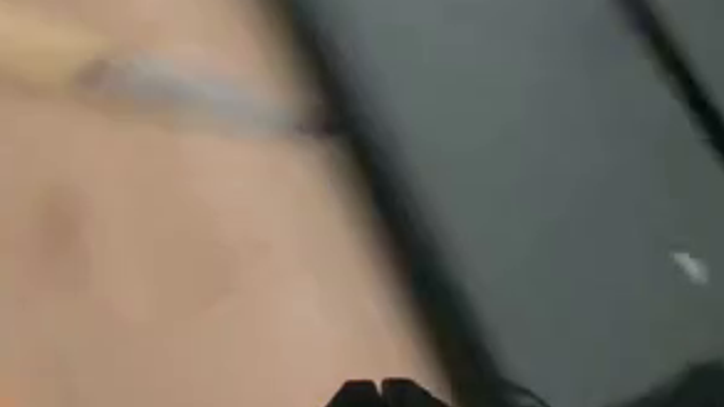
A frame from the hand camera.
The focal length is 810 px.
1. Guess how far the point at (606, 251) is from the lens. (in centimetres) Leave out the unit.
40.0
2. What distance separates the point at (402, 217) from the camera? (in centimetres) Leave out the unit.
36.5
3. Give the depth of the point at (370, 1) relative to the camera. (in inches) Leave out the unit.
16.7
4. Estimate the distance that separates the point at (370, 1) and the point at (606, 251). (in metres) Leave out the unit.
0.172
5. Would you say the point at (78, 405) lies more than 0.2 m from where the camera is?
Yes.
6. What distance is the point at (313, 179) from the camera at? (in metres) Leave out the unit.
0.360
